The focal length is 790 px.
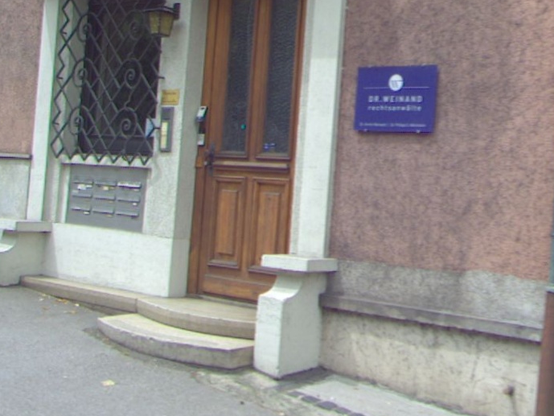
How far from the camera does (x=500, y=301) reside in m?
4.51

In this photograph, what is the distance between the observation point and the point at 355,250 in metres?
5.19

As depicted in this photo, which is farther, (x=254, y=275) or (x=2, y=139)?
(x=2, y=139)

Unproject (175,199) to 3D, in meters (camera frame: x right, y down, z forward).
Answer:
(-0.75, -0.07, 6.33)

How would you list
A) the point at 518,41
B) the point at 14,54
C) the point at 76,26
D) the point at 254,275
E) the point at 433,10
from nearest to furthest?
1. the point at 518,41
2. the point at 433,10
3. the point at 254,275
4. the point at 76,26
5. the point at 14,54

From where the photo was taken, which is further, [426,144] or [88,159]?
[88,159]

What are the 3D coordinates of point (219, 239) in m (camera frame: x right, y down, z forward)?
(-0.42, 0.23, 6.29)

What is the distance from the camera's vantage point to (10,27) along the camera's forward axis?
309 inches

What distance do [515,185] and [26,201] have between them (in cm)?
470

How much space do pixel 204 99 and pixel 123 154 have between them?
101 centimetres

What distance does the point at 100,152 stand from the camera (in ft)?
23.5

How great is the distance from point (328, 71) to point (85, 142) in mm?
2786

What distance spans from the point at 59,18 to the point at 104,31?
391 millimetres

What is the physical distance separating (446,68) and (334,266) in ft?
4.82

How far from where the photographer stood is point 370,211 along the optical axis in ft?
16.8

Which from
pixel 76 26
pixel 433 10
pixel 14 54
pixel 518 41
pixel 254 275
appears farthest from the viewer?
pixel 14 54

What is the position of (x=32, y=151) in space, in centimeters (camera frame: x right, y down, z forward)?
(-215, -49, 759)

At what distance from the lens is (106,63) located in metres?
7.59

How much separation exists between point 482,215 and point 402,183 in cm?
59

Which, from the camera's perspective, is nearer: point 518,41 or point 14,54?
point 518,41

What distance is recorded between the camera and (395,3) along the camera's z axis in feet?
16.6

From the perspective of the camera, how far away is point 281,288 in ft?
17.2

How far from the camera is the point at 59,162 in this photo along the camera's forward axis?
7265mm
